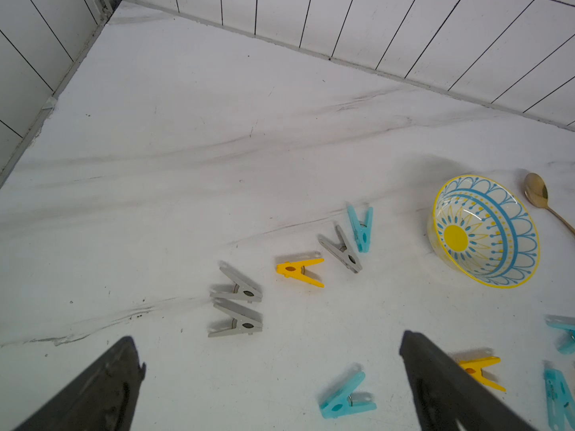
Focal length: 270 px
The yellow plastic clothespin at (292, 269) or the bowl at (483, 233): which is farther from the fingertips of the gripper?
the bowl
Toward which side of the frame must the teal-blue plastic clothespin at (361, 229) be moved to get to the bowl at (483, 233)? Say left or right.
right
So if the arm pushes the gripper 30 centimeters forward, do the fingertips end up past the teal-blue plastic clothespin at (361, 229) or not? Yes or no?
yes
